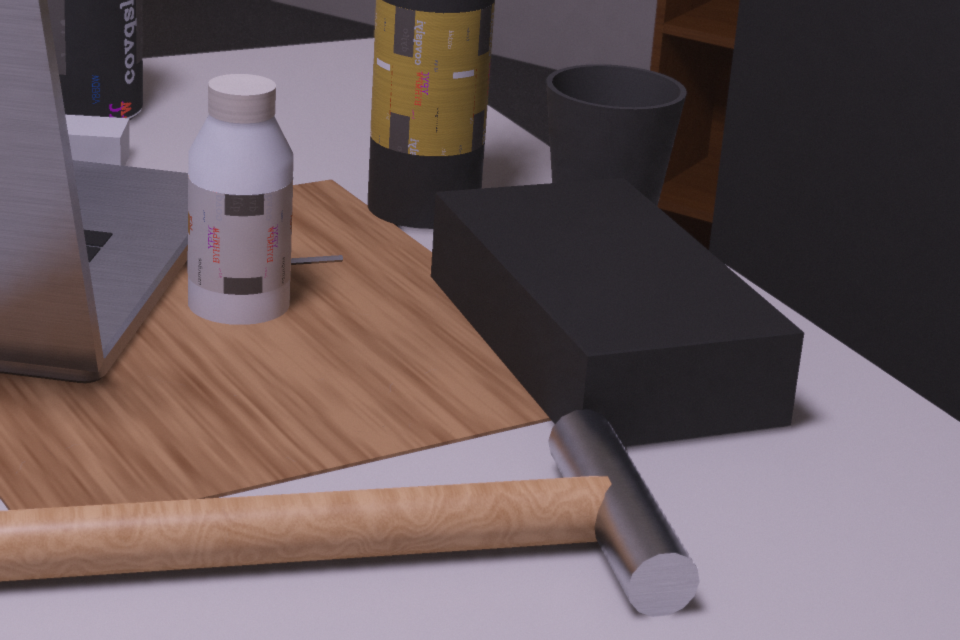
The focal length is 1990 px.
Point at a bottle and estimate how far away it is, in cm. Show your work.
Pixel: (240, 206)
Endpoints: (241, 74), (241, 324)
Size in pixels = 324 - 74 = 250 px
Actual size ≈ 11.3 cm
Depth = focal length × actual size / size in pixels = 1990 × 11.3 / 250 = 89.9 cm
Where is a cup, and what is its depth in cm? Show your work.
Pixel: (613, 129)
Endpoints: (548, 114), (673, 142)
Size in pixels = √((673 - 548)² + (142 - 114)²) = 128 px
Actual size ≈ 6.5 cm
Depth = focal length × actual size / size in pixels = 1990 × 6.5 / 128 = 101.1 cm
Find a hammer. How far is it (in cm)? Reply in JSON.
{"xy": [380, 524], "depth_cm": 72.3}
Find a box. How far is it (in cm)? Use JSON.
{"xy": [614, 310], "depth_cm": 83.9}
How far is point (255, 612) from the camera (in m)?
0.700
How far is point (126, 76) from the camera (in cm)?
113.1
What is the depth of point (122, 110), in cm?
113.7
